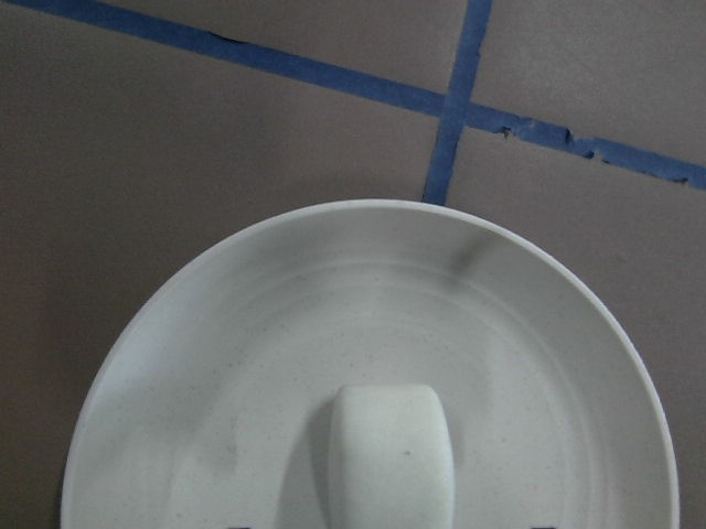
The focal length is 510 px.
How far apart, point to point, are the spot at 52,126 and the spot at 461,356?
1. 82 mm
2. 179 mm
2
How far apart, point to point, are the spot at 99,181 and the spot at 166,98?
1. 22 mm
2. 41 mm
2
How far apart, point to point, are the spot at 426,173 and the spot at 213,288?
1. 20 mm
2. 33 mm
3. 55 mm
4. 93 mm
4
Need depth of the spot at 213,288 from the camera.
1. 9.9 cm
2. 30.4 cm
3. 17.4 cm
3
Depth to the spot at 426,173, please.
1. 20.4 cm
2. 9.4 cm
1
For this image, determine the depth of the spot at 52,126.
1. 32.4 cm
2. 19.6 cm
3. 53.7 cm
2
